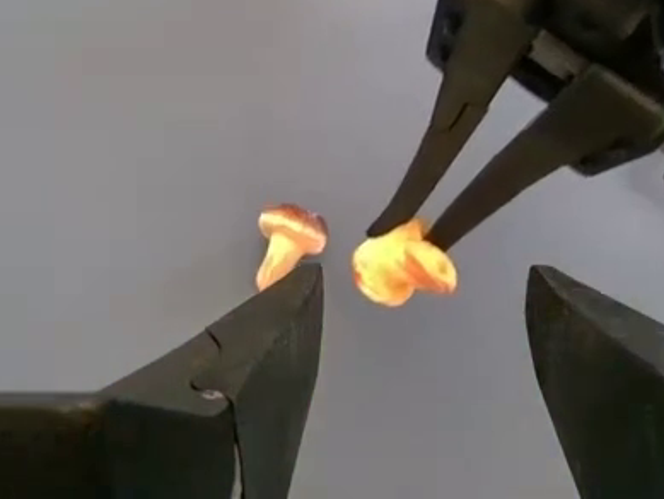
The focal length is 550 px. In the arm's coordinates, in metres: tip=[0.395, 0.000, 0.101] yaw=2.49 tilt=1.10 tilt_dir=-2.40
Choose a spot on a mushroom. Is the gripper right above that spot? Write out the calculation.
Mushroom: pixel (292, 226)
Going straight down, the gripper lands at: (288, 453)
Offset right in the image ≈ -0.010 m
Offset up in the image ≈ 0.078 m
Image right, in the arm's axes = (cos(yaw), sin(yaw)) = (cos(2.49), sin(2.49)) = (-0.795, 0.606)
Image up, in the arm's axes = (-sin(yaw), cos(yaw)) = (-0.606, -0.795)
Move = offset right * image right + offset up * image up = -0.010 * (-0.795, 0.606) + 0.078 * (-0.606, -0.795) = (-0.039, -0.068) m
Target = tip + move = (0.395, 0.000) + (-0.039, -0.068) = (0.356, -0.068) m
Length of the move = sqrt((-0.039)^2 + (-0.068)^2) = 0.078 m
Lined up (within 0.02 m)? 0.078 >= 0.02, so no
